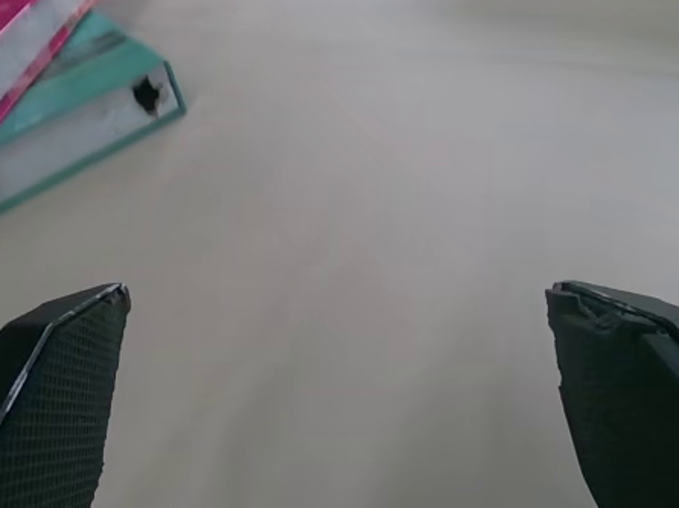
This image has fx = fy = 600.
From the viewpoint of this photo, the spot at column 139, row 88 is 0.289 meters away.
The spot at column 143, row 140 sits 0.301 meters from the camera.
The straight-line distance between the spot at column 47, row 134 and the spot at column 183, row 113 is 0.070 meters.
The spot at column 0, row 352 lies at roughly 0.068 meters from the camera.
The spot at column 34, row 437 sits 0.064 meters from the camera.
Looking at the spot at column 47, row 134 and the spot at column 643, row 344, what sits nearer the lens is the spot at column 643, row 344.
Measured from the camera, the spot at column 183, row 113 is 0.311 meters away.
